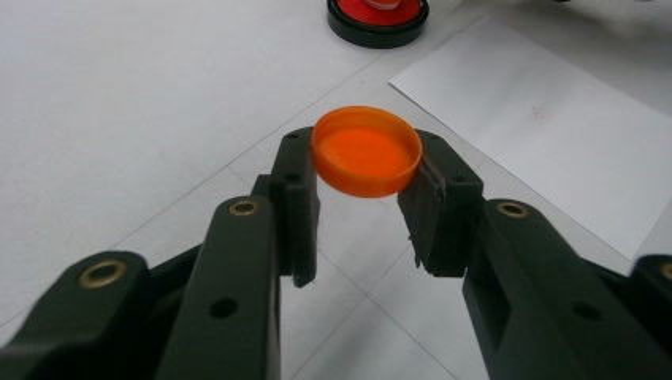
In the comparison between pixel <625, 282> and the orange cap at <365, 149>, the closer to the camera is pixel <625, 282>.
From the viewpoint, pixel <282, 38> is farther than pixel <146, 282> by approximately 164 mm.
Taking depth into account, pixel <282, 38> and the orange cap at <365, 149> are 158 mm apart.
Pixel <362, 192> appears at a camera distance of 93 mm.
